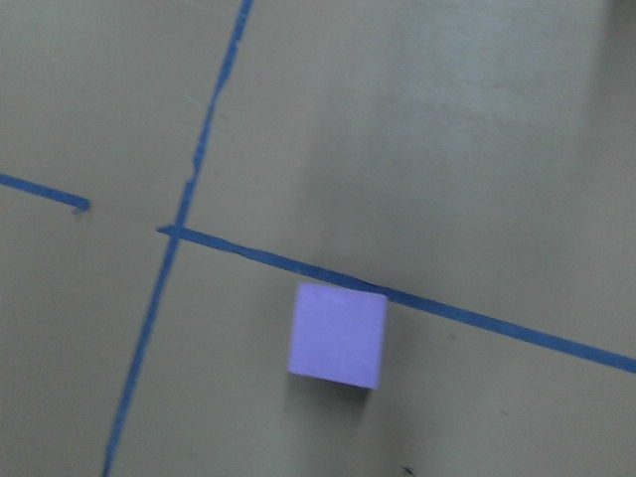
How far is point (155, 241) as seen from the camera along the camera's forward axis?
0.396m

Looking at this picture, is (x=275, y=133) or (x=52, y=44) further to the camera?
(x=52, y=44)

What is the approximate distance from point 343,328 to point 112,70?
1.053 feet

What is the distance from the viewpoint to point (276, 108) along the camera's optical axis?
1.296 ft

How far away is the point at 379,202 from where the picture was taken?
373 mm

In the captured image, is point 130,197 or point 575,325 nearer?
point 575,325

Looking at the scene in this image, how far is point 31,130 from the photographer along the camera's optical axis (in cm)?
43.1

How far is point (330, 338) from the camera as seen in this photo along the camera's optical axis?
306mm

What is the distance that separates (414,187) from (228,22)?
22.4 centimetres

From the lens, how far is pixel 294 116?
15.43 inches

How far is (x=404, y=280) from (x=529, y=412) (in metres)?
0.132

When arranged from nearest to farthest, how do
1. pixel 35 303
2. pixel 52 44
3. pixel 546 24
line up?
pixel 546 24 < pixel 35 303 < pixel 52 44

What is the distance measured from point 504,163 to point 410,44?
12.7 cm

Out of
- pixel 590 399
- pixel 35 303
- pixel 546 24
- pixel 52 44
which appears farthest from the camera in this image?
pixel 52 44

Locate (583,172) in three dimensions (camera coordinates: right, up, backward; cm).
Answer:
(20.4, 5.0, -35.4)

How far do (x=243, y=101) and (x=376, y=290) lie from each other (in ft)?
0.650

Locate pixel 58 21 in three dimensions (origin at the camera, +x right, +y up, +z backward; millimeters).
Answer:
(-251, 207, -439)

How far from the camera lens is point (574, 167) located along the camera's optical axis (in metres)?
0.355

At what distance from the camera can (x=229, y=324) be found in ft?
1.243

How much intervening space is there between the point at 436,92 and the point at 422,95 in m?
0.011

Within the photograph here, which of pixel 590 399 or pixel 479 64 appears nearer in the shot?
pixel 590 399

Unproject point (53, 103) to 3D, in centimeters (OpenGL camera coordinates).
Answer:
(-25.0, 12.5, -43.0)

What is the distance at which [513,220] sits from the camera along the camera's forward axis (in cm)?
35.7
